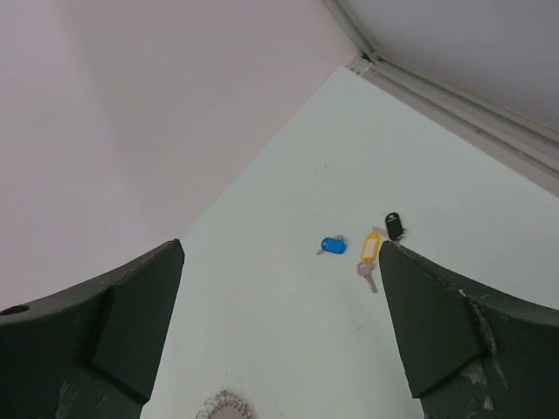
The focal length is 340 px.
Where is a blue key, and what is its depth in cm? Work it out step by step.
Pixel: (333, 245)
Edges: (320, 245), (347, 245)
Span in pixels = 347 − 320 = 27 px
Actual span ≈ 4.4 cm
Distance from the camera = focal length × actual span ÷ span in pixels = 340 × 4.4 ÷ 27 = 55.4 cm
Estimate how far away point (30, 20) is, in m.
0.571
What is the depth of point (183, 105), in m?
0.729
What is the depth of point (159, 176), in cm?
81.1
